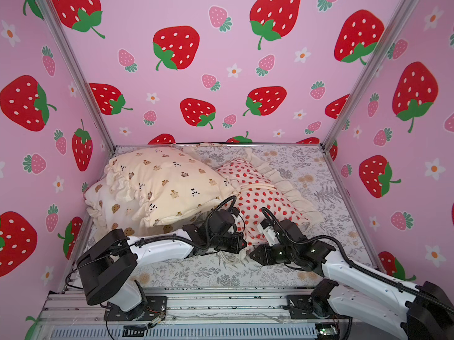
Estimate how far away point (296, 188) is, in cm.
107.0
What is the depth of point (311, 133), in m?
1.23
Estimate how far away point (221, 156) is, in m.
1.20
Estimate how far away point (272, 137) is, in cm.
125.7
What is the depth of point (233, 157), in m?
1.20
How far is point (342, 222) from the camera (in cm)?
96.0
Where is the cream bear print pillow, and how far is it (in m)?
(163, 186), 0.795 m
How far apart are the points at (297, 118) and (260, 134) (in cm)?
20.3
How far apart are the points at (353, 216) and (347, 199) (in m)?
0.09
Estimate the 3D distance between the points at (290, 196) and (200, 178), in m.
0.43
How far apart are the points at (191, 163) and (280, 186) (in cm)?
43.9
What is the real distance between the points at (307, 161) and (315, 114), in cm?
24.0
